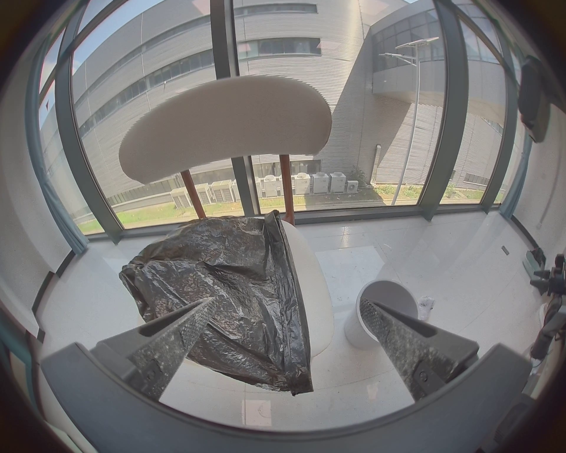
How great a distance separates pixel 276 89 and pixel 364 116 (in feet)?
2.720

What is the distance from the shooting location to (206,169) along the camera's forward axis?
851 millimetres

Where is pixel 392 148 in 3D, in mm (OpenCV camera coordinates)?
(751, -535, 839)

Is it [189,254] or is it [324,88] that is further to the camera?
[324,88]

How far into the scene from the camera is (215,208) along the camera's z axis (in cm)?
102.7

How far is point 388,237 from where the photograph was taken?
93.8cm

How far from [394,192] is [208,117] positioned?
131.0 centimetres

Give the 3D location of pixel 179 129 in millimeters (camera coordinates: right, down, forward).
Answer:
(-213, -200, 244)

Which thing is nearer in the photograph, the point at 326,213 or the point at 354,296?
the point at 354,296

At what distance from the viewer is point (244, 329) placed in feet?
0.580

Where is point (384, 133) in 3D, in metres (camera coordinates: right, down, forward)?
(0.658, -0.599, 0.784)

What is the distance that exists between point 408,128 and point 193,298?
1.362 metres

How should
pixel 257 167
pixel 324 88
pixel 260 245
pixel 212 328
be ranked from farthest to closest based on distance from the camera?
pixel 257 167 > pixel 324 88 > pixel 260 245 > pixel 212 328

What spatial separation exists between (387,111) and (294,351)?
1.206 metres

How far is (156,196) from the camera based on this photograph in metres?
0.921

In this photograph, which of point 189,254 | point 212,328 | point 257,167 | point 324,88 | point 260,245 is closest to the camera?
point 212,328

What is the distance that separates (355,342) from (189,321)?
64.4cm

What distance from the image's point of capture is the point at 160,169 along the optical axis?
302mm

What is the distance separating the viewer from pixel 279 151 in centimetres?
32.2

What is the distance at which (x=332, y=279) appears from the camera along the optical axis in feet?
2.452

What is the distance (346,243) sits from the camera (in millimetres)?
930

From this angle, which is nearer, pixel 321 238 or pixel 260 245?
pixel 260 245

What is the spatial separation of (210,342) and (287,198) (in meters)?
0.418
